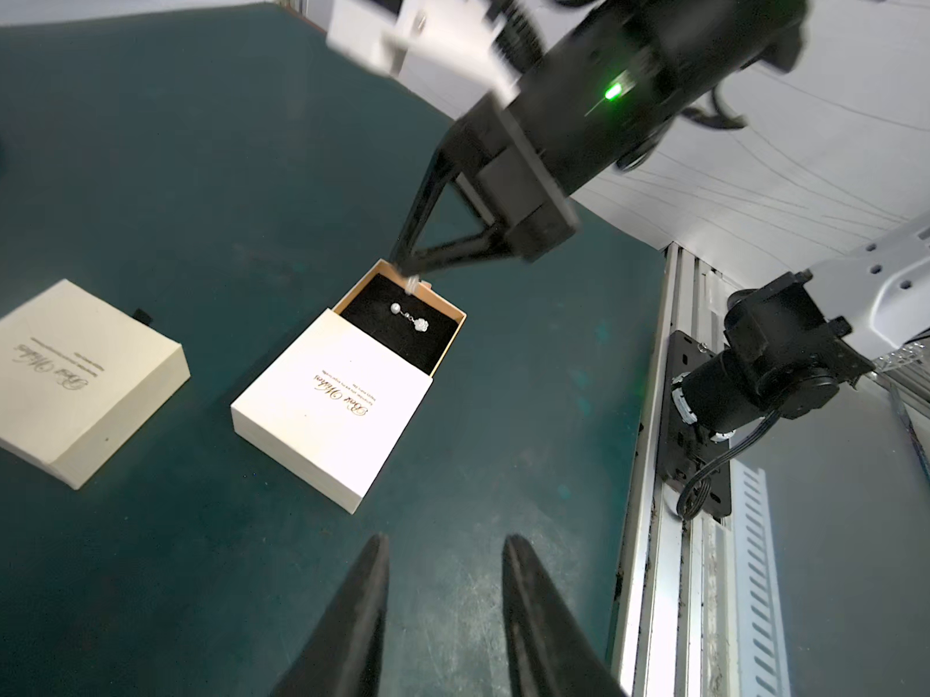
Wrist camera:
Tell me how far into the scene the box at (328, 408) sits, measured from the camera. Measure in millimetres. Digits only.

237

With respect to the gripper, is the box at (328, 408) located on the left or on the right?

left

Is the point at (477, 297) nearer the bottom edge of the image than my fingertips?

no

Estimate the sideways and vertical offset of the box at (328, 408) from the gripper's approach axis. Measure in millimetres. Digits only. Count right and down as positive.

-73, 55

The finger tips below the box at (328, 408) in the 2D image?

yes

